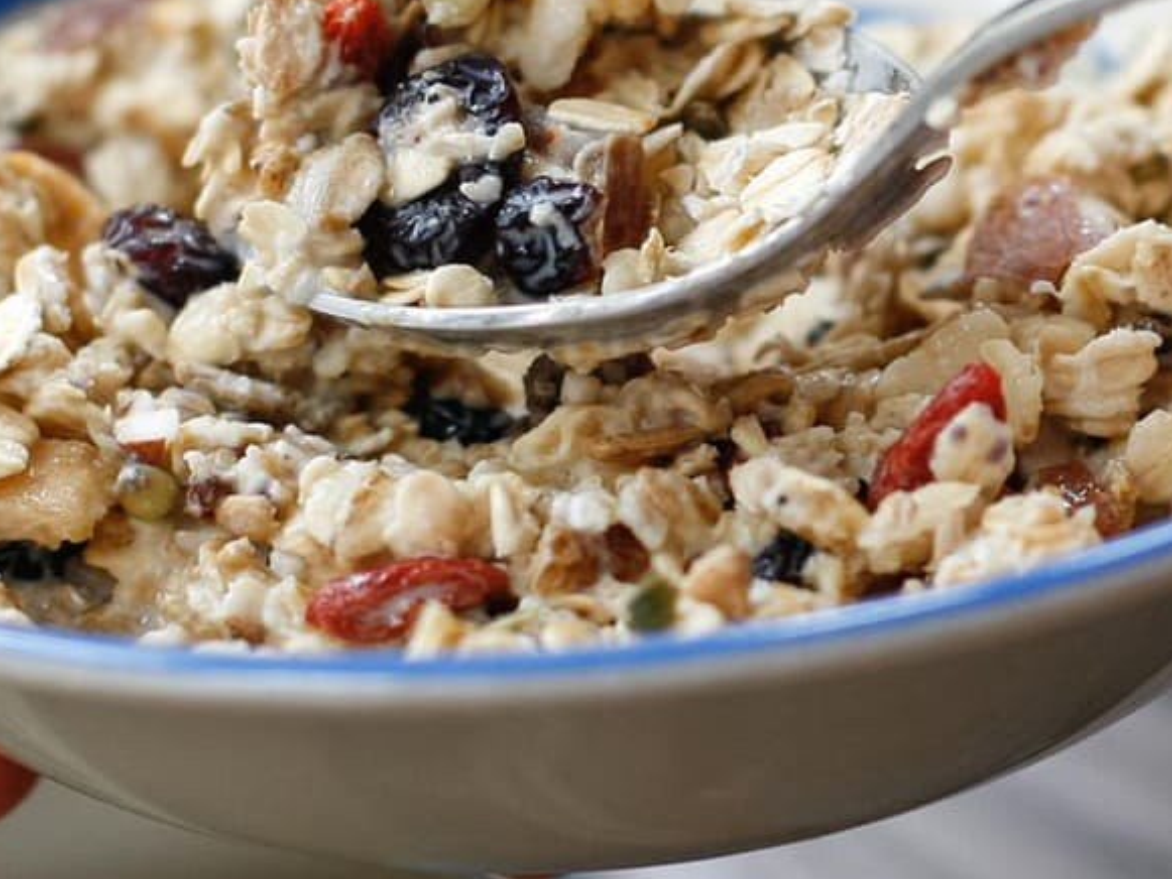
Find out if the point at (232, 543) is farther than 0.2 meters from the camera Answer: Yes
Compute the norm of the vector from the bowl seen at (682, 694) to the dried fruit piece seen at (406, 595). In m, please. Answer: roughly 0.048 meters
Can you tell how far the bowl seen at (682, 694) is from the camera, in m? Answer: Depth: 0.334 meters.
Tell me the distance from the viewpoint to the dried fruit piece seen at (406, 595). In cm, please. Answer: Estimated at 37.4 centimeters.
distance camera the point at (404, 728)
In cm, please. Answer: Close to 33.4 centimeters.
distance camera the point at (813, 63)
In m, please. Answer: Around 0.417 meters.
